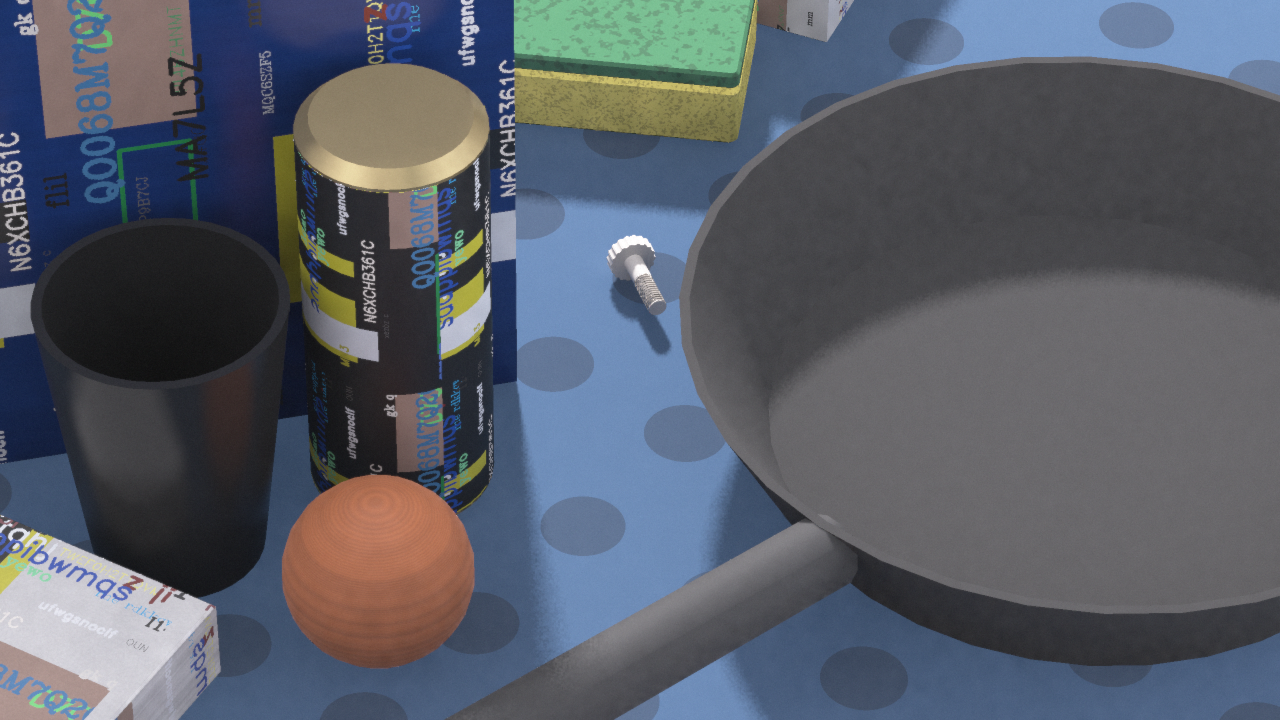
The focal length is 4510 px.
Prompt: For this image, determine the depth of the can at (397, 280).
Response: 1.22m.

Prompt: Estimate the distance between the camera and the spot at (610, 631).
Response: 1.18m.

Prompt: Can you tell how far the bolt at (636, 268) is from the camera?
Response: 1.36m.

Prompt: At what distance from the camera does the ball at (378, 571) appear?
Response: 1.21m.

